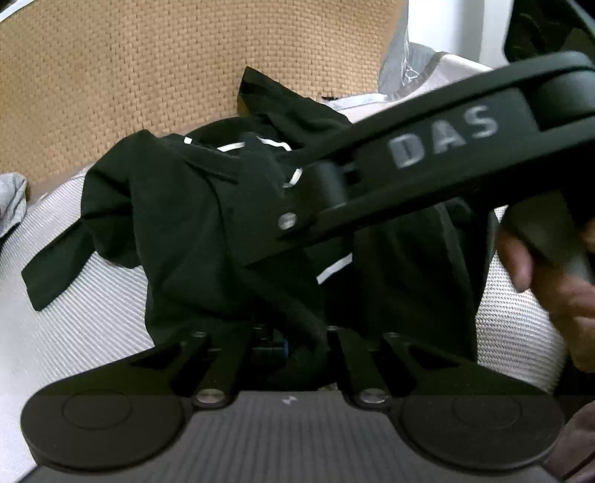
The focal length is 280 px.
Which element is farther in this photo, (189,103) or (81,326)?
(189,103)

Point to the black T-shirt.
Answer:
(209,230)

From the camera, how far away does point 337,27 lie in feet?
1.39

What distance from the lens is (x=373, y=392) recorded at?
0.185 feet

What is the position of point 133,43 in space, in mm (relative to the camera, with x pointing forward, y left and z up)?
(289, 271, 335)

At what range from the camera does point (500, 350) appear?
16.7cm

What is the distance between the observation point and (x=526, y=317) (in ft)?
0.60

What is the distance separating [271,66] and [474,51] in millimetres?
747

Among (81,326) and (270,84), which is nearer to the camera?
(81,326)

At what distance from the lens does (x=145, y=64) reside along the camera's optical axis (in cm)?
32.1

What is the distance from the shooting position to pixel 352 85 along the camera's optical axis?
50.3 centimetres

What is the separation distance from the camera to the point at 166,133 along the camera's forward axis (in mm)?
395

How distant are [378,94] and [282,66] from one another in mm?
236

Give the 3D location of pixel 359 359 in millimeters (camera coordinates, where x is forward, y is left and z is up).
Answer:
(73, -17, -31)

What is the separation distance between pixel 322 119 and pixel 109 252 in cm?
34.0

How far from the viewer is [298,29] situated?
0.40 metres

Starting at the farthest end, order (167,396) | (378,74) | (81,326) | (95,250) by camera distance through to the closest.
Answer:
1. (378,74)
2. (95,250)
3. (81,326)
4. (167,396)
